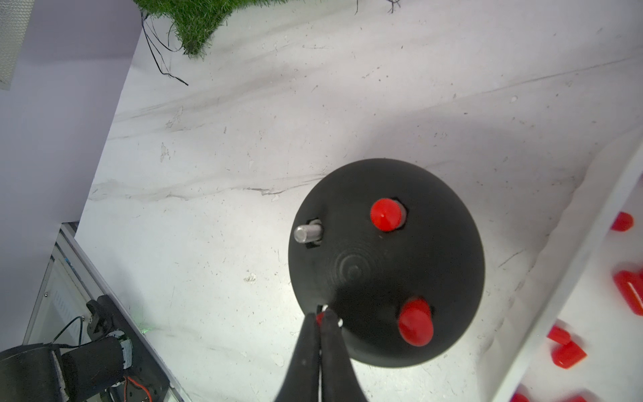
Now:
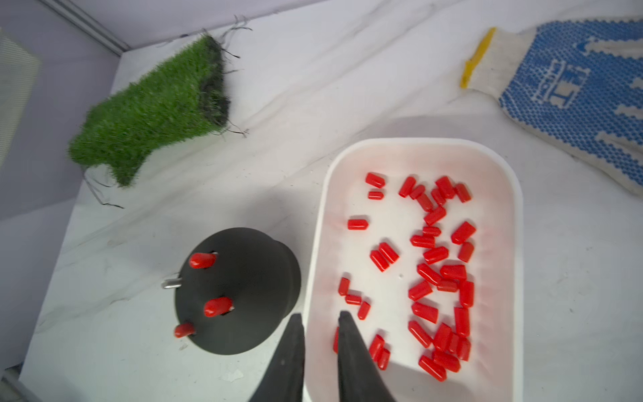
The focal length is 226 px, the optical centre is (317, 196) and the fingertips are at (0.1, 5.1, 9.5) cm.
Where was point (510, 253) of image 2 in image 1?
out of view
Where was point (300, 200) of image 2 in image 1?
[477, 143]
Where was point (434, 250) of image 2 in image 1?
out of view
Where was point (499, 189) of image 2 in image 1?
out of view
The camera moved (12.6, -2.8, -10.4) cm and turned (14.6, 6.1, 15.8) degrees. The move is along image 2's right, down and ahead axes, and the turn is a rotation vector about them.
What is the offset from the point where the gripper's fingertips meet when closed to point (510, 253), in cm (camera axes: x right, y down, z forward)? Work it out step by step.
Same point in image 1: out of view, so can't triangulate
Depth ≈ 17.3 cm
Right of the camera ≈ 14.8 cm
Down from the camera ≈ 4.1 cm
Offset = (right, down, depth) - fingertips = (14.8, 4.1, 17.3) - (0.1, 5.1, 9.5) = (14.7, -1.0, 7.8) cm
Between the fingers? no
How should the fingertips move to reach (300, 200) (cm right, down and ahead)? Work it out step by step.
Same point in image 1: (477, 143)
Lens distortion: small
Without the rotation = (477, 143) rotated by (-14.6, -6.1, -15.8) degrees = (427, 168)
Disparity in x = 427 - 300 = 127 px
Pixels from centre = 427 - 317 = 110 px
Depth = (focal length * move right - pixels from centre * move ahead) / disparity = (226 * 12.6 - 110 * (-10.4)) / 127 = (2847.6 - (-1144)) / 127 = 3991.6 / 127 = 31.4 cm
Right of the camera = (x - centre x) * depth / focal length = (300 - 317) * 31.4 / 226 = -2.4 cm
Down from the camera = (y - centre y) * depth / focal length = (200 - 196) * 31.4 / 226 = 0.6 cm
Offset = (right, down, depth) - fingertips = (-2.4, 0.6, 31.4) - (0.1, 5.1, 9.5) = (-2.5, -4.5, 21.9) cm
Between the fingers? no
